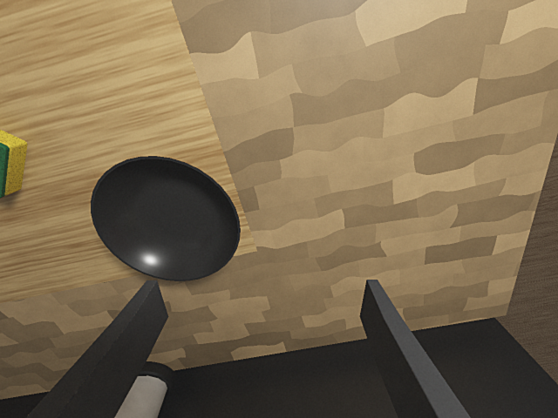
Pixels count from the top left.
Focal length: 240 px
Prompt: Who is nearer to the camera, the point at (247, 339) or the bowl near (165, 219)?
Response: Of the point at (247, 339) and the bowl near (165, 219), the one in front from the camera's view is the bowl near (165, 219).

Prompt: Compared with the point at (543, 188), is the point at (154, 166) closer to the camera?
Response: Yep.

Prompt: Camera distance of the point at (251, 97)?
Response: The camera depth at the point at (251, 97) is 10.2 inches.

Prompt: Please give distance of the point at (404, 264) from the bowl near (165, 219).
Response: A straight line from the point at (404, 264) to the bowl near (165, 219) would be 13.7 inches long.

Prompt: Depth estimate for the point at (277, 277), please.
Response: Measured from the camera, the point at (277, 277) is 14.8 inches away.

Prompt: depth of the point at (404, 264)
Response: Relative to the camera, the point at (404, 264) sits at a depth of 14.5 inches.

Prompt: i need the depth for the point at (411, 259)
Response: The camera sees the point at (411, 259) at a depth of 14.4 inches.

Prompt: What's the length of the vector from the point at (154, 166) to the point at (411, 259)?
Response: As the crow flies, the point at (154, 166) to the point at (411, 259) is 14.5 inches.

